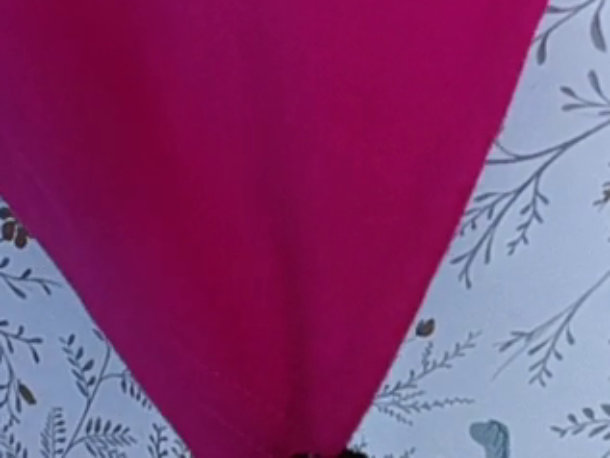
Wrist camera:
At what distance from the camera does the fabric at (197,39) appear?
Its depth is about 180 millimeters.

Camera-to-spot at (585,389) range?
About 206 millimeters from the camera.

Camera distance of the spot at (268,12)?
About 173 millimeters.

